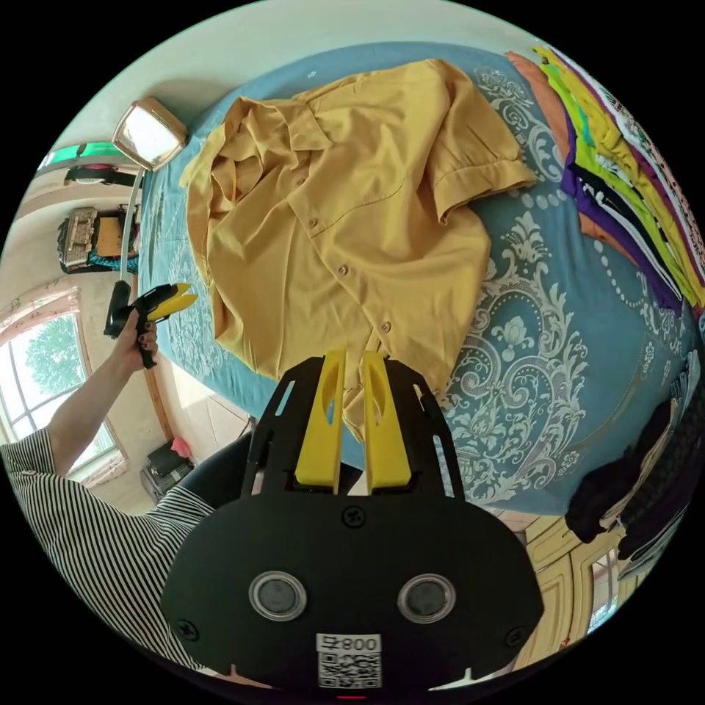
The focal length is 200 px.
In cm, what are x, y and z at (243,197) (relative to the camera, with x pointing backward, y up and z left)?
(-28.9, 31.3, 21.6)

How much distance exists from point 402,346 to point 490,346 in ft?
0.41

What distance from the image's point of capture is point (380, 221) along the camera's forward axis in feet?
0.74

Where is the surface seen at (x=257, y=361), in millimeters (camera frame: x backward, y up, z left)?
(-393, -6, 199)

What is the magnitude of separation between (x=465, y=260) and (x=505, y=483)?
1.281 feet

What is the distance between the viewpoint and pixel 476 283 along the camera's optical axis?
0.691 feet

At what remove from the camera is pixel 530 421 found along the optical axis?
0.806ft

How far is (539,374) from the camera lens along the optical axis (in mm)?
226

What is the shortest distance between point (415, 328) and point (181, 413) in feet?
10.56

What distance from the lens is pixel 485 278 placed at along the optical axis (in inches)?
8.88

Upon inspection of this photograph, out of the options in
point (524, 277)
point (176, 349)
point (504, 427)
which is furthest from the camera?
point (176, 349)

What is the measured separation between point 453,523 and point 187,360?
77.1cm

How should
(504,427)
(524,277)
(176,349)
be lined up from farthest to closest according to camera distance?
(176,349)
(504,427)
(524,277)

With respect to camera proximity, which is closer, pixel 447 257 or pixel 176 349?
pixel 447 257

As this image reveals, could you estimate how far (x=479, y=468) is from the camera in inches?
11.59

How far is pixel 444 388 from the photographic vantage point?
26.2cm

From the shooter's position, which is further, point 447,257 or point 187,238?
point 187,238

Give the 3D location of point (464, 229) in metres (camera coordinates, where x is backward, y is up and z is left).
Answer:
(-0.202, 0.159, -0.135)

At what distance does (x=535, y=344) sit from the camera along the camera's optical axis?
219 mm

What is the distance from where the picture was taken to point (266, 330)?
37.0 cm

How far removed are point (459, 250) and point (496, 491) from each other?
1.388 feet

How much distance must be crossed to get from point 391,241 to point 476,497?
0.47 m

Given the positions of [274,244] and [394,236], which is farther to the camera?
[274,244]
